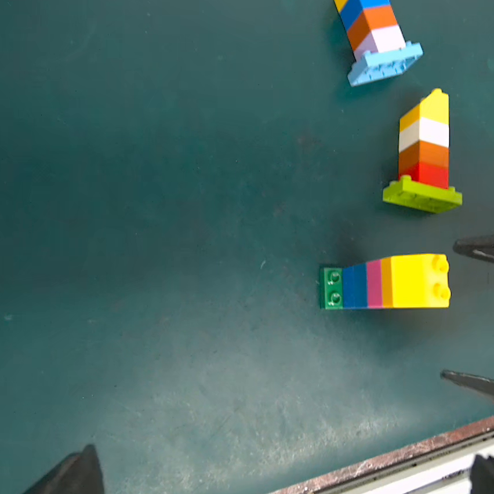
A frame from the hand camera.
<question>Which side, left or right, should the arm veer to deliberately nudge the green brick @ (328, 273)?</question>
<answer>right</answer>
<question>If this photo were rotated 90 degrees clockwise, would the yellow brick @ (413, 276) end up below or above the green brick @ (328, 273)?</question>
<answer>below</answer>
